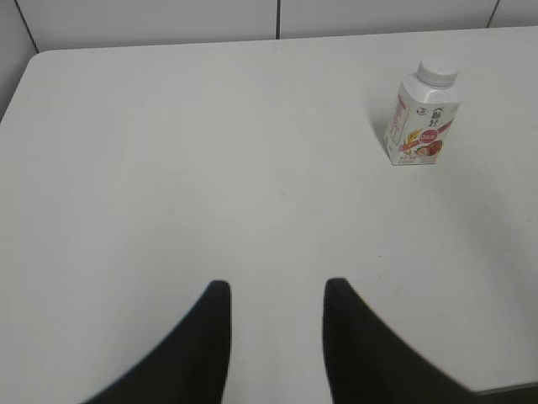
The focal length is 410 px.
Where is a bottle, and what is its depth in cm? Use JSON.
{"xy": [429, 101], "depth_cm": 38.8}
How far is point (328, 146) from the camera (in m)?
0.459
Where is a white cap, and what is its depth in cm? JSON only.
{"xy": [438, 73], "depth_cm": 38.2}
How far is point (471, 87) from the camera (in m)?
0.537
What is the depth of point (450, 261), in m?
0.355
